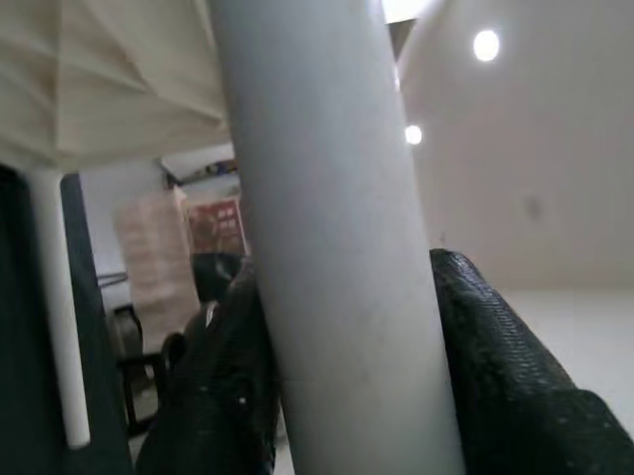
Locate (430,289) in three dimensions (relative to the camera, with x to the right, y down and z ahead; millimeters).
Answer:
(18, 8, 65)

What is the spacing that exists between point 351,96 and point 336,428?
0.165ft

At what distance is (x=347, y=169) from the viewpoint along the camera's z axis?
0.059 meters

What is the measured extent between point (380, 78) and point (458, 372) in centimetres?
4.7

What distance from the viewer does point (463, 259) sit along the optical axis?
0.256 ft

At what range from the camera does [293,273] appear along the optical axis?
0.062m

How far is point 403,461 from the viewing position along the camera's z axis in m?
0.062

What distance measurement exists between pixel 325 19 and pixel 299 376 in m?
0.054

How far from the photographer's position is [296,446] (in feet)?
0.222

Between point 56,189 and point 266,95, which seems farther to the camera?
point 56,189

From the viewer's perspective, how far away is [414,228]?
0.064 m

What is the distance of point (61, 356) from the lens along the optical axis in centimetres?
51.5

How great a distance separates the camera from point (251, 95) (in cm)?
6.0

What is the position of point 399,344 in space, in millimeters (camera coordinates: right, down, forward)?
(12, 16, 61)

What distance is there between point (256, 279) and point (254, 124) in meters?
0.026

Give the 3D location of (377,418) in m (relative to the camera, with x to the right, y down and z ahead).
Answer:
(0.009, 0.027, 0.061)

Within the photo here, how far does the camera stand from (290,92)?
5.8cm
